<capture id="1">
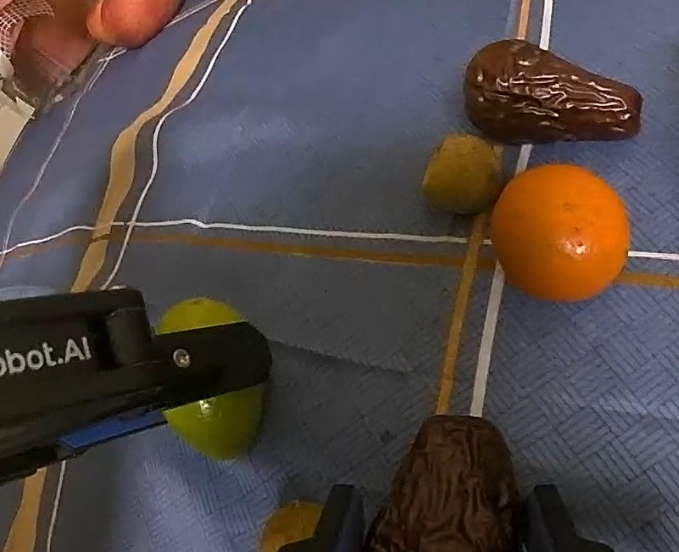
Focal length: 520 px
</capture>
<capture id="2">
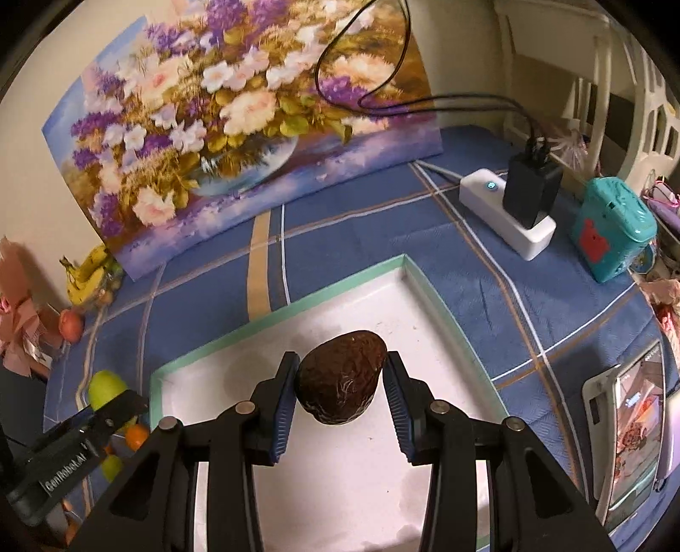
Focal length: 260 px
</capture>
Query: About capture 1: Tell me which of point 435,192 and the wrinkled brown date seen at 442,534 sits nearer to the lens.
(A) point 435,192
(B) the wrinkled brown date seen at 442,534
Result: B
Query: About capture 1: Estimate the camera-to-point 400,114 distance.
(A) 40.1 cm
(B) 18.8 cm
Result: B
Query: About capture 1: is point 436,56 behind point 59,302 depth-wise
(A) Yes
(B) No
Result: A
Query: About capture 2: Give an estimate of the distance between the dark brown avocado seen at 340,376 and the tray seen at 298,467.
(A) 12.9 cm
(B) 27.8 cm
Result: A
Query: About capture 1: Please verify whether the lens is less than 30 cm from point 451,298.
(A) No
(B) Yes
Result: B
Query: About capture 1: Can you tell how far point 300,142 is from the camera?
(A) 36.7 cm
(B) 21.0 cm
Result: B
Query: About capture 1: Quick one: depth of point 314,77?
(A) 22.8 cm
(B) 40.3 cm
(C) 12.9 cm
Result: A
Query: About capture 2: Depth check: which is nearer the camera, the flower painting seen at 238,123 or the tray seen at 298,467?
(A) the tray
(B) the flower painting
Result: A
